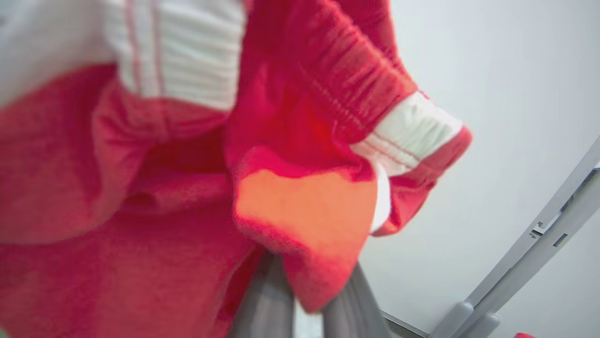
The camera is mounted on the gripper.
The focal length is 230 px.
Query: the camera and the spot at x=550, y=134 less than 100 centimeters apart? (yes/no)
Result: Yes.
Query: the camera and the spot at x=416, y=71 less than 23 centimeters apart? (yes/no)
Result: No.
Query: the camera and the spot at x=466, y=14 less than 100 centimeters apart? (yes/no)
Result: Yes.
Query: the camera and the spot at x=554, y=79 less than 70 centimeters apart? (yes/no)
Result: Yes.
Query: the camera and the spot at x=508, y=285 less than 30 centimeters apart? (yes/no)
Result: No.
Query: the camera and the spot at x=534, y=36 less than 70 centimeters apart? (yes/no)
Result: Yes.
